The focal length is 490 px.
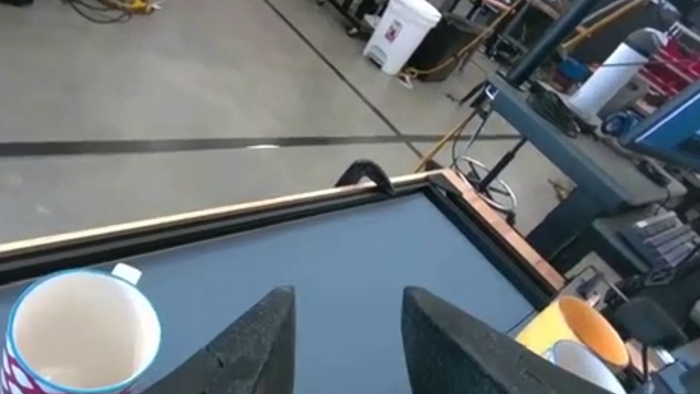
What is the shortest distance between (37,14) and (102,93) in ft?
1.852

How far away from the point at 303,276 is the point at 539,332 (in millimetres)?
251

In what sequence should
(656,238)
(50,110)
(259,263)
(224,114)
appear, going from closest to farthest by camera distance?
(259,263), (656,238), (50,110), (224,114)

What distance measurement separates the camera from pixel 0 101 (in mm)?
1584

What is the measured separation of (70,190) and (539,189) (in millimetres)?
2840

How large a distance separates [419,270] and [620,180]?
650 millimetres

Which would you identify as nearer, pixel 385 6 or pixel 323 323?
pixel 323 323

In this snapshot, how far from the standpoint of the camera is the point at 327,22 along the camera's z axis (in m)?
3.930

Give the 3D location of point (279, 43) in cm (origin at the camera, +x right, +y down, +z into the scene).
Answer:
(-45.6, -97.5, 314.9)

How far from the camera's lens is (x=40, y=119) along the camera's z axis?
5.294 ft

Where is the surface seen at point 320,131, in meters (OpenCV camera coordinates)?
(-0.158, -0.335, 2.559)

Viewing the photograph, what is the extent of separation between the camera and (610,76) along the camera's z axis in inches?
49.34

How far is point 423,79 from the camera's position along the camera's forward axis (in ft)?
12.937

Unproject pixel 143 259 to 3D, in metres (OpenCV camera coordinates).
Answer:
(-0.195, 0.059, 0.449)

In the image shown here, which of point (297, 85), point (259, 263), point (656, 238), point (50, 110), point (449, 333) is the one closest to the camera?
point (449, 333)

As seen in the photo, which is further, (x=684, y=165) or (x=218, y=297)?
(x=684, y=165)

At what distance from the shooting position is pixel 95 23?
2241 millimetres

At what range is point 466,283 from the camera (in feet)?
2.367

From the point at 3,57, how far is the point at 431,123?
248.3 cm

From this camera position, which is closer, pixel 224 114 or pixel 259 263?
pixel 259 263

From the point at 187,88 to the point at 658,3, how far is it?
1.770 meters

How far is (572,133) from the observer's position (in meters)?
1.173

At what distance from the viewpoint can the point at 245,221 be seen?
21.73 inches
